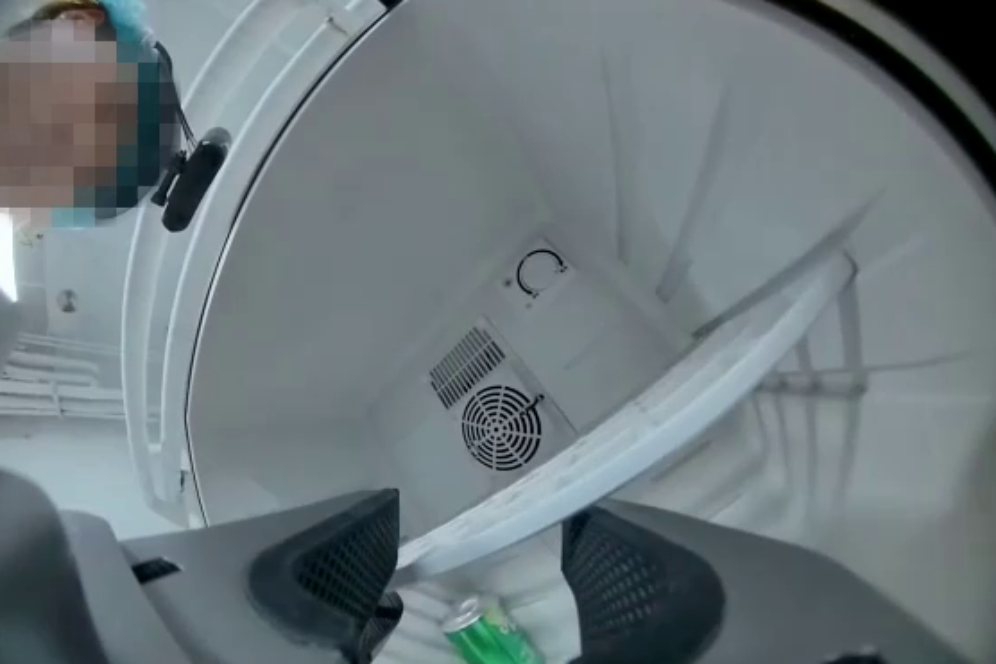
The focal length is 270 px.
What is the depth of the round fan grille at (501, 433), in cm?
26.1
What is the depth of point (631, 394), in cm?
20.1
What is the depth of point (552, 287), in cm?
23.7
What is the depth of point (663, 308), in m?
0.17
